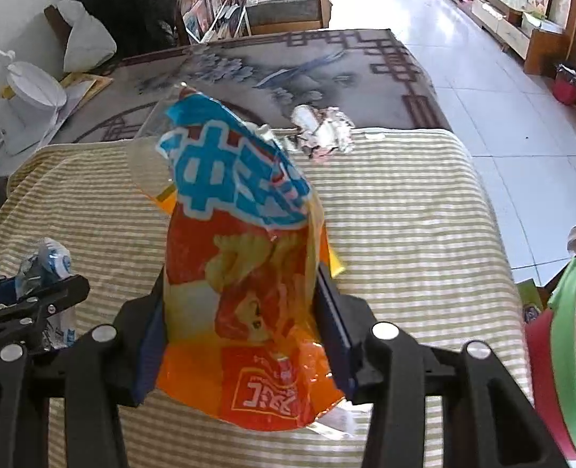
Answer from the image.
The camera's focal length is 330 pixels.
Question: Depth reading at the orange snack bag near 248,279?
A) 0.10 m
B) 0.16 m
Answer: A)

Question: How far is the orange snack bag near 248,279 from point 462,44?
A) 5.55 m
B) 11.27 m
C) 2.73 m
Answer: C)

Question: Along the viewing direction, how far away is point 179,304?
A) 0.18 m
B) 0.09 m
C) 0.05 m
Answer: B)

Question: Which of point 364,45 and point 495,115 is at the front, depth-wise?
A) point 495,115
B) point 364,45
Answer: B)

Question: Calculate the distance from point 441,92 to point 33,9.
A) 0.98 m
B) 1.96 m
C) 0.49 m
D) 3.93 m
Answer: B)

